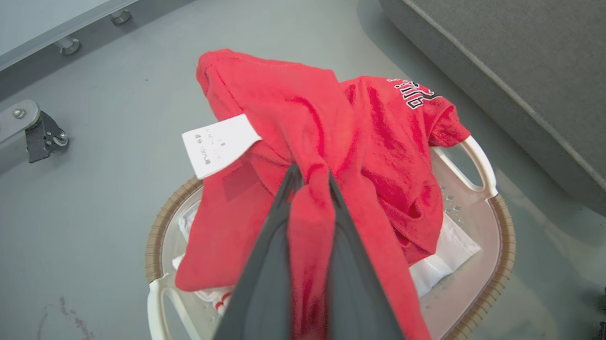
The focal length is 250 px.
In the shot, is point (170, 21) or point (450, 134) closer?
point (450, 134)

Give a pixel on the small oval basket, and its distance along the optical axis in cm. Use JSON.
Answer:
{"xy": [506, 237], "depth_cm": 22.2}

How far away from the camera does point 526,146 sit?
35.2 centimetres

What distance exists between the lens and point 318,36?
1.527ft

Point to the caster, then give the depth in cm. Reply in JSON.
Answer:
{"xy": [43, 134], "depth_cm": 34.0}

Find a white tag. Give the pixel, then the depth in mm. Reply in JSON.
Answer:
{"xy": [220, 144], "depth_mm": 117}

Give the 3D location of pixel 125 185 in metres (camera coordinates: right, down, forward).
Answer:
(-0.269, 0.023, 0.376)

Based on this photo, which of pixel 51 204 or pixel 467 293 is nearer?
pixel 467 293

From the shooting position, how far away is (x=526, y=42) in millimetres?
257

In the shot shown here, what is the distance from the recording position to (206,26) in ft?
1.527

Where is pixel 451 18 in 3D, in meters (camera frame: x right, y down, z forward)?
(0.196, -0.200, 0.310)

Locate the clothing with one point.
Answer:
(301, 114)

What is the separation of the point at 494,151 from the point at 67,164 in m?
0.694

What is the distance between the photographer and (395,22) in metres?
0.411

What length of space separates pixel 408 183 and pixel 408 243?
45 mm

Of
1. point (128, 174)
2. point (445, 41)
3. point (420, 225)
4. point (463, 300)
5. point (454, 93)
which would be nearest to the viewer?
point (420, 225)

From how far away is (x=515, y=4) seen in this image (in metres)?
0.244

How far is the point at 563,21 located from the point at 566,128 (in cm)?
12.6

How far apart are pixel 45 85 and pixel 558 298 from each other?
0.904 metres

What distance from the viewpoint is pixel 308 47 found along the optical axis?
0.457 m

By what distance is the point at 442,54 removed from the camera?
1.198 feet
